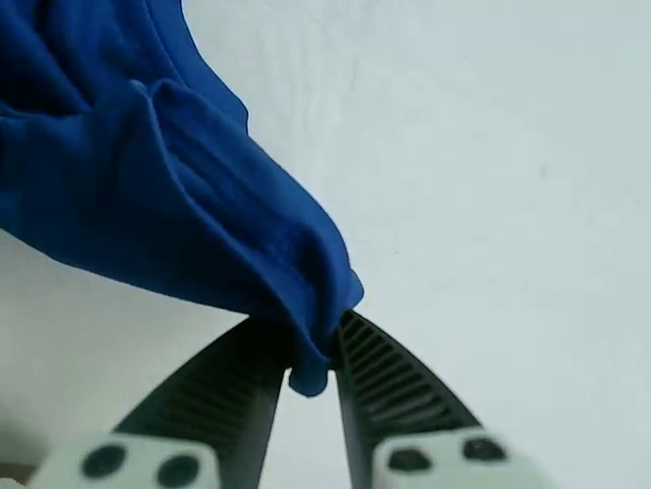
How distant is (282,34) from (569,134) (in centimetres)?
16.2

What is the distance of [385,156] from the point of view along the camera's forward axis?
214 millimetres

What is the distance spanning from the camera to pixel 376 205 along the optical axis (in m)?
0.21

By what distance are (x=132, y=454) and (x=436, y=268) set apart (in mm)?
178

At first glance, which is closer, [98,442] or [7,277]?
[98,442]

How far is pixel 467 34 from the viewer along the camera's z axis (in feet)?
0.74

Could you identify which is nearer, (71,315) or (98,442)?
(98,442)

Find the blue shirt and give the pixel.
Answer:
(154, 183)

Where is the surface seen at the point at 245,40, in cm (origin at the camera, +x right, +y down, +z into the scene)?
(-3.7, -8.4, 18.9)

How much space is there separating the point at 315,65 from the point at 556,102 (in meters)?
0.14

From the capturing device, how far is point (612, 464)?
281mm

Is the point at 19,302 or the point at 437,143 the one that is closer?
the point at 19,302

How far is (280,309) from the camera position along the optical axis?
0.12 m

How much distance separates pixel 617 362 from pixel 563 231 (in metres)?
0.09

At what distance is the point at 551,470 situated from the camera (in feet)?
0.86

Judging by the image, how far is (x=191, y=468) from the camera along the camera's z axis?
7.2cm

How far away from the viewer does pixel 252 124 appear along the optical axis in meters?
0.19

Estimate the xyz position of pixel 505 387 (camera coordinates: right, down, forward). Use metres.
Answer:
(0.091, 0.077, 0.248)
